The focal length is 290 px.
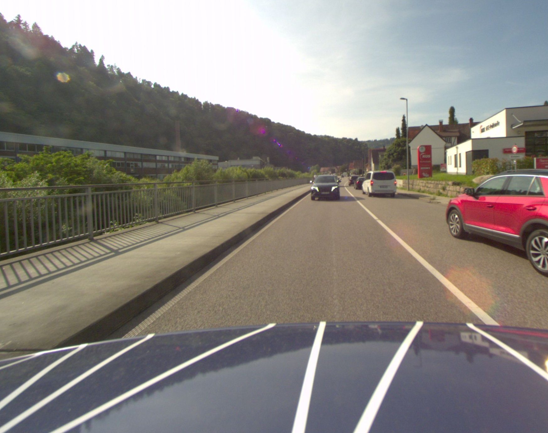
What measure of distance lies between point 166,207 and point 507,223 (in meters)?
9.29

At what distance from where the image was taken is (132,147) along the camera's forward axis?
79.9 meters

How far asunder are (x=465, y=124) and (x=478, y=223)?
58664mm

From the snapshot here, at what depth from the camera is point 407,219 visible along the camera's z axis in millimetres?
10082

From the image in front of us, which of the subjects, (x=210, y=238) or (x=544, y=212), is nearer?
(x=544, y=212)

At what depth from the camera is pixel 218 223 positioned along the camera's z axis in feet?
32.3

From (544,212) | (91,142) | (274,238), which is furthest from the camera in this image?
(91,142)

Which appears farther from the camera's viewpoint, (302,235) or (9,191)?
(9,191)

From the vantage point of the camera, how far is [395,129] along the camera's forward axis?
7226 cm

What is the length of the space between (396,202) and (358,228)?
9.08 m

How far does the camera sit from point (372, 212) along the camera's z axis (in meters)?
12.2

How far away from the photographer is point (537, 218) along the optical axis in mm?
3541

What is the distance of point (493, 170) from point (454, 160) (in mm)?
15035

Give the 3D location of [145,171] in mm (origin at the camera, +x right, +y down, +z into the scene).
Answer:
(-34540, -12985, 85661)

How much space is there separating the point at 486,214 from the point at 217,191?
1132 centimetres

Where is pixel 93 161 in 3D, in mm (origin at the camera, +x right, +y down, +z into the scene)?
(-22534, -7323, 40673)

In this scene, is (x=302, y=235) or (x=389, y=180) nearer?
(x=302, y=235)

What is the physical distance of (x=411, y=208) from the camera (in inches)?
533

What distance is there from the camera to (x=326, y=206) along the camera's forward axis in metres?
15.5

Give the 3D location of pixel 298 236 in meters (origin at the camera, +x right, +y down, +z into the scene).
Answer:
(0.74, 0.55, 8.11)

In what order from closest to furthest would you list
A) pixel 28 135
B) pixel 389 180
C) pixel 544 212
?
pixel 544 212 → pixel 389 180 → pixel 28 135

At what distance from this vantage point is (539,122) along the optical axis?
19.7 m

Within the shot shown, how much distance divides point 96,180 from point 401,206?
3717cm
